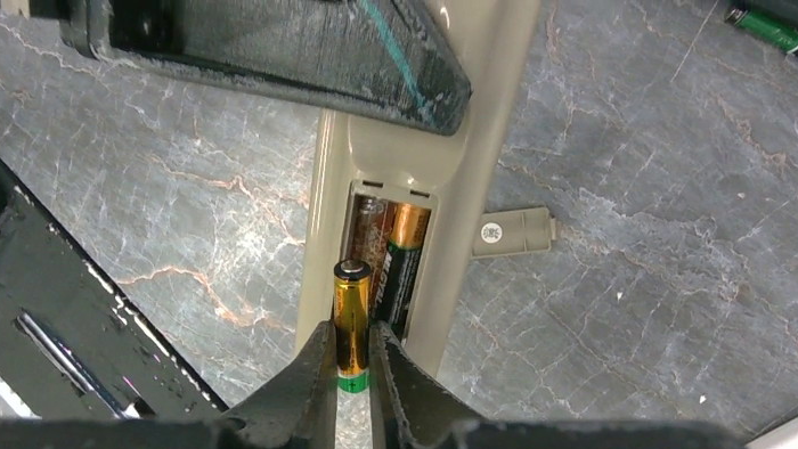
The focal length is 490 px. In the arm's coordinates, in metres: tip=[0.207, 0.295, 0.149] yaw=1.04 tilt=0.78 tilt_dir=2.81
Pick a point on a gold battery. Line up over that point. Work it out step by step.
Gold battery: at (352, 270)
Spot straight below the gripper: (401, 275)
Gap right in the image ≈ 0.002 m
Gap up in the image ≈ 0.020 m
Image right, in the arm's axes = (cos(yaw), sin(yaw)) = (cos(1.04), sin(1.04)) = (0.506, 0.862)
Image up, in the arm's axes = (-sin(yaw), cos(yaw)) = (-0.862, 0.506)
Move = gap right × image right + gap up × image up = 0.002 × (0.506, 0.862) + 0.020 × (-0.862, 0.506) = (-0.016, 0.012) m
Target = tip + move = (0.207, 0.295) + (-0.016, 0.012) = (0.191, 0.307) m
Length of the move = √((-0.016)² + 0.012²) = 0.02000 m
Lined up before moving (within 0.02 m)? 0.02000 ≥ 0.02, so no
